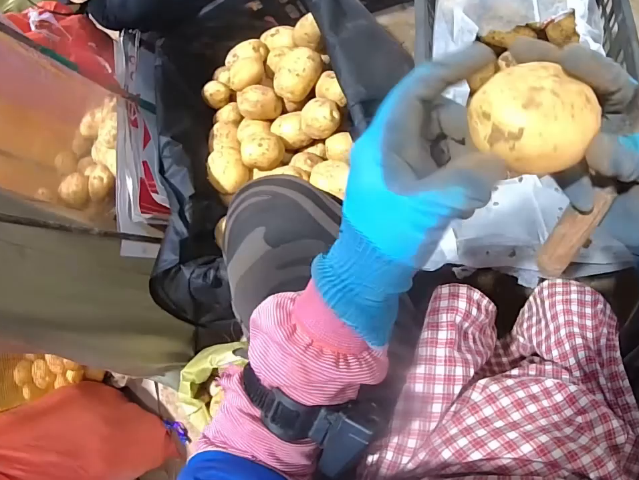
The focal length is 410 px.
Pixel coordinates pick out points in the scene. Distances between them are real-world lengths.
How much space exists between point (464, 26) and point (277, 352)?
0.536 meters

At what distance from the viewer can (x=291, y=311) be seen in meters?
0.294

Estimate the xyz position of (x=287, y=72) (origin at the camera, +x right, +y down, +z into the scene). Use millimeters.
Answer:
(-62, -276, 648)

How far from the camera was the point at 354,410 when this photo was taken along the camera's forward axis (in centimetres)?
28.6

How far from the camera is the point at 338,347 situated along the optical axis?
278 millimetres

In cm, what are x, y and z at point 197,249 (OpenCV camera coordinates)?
(-18.8, 1.5, 61.2)

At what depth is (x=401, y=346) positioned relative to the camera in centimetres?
38.0

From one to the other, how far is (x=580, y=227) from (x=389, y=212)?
0.438ft

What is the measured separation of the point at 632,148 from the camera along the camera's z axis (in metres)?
0.167

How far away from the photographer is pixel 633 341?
304 mm

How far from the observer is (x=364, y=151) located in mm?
235

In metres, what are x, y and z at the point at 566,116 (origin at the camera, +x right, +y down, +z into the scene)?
(0.118, -0.060, 0.167)

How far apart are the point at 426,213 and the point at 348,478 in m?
0.283

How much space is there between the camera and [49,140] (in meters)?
0.809

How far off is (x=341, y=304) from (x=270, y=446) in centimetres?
13.8

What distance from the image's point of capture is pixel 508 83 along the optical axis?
184 mm
